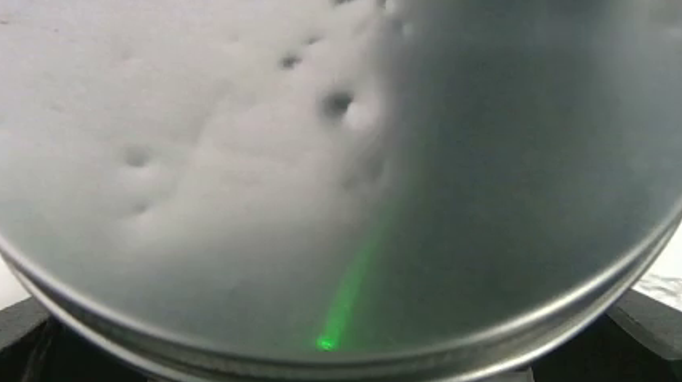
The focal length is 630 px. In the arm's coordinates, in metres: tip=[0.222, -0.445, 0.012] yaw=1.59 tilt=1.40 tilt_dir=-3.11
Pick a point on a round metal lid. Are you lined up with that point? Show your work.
Round metal lid: at (303, 77)
Going straight down, the gripper lands at: (343, 253)
Offset right in the image ≈ 0.001 m
Offset up in the image ≈ -0.021 m (measured in the arm's xy plane; from this camera angle, the point appears above the landing spot)
Image right, in the arm's axes = (cos(yaw), sin(yaw)) = (cos(1.59), sin(1.59)) = (-0.019, 1.000)
Image up, in the arm's axes = (-sin(yaw), cos(yaw)) = (-1.000, -0.019)
Move = offset right × image right + offset up × image up = 0.001 × (-0.019, 1.000) + (-0.021) × (-1.000, -0.019) = (0.021, 0.001) m
Goal = tip + move = (0.222, -0.445) + (0.021, 0.001) = (0.243, -0.444) m
Distance to move = √(0.021² + 0.001²) = 0.021 m
Lined up (within 0.02 m)? 0.021 ≥ 0.02, so no
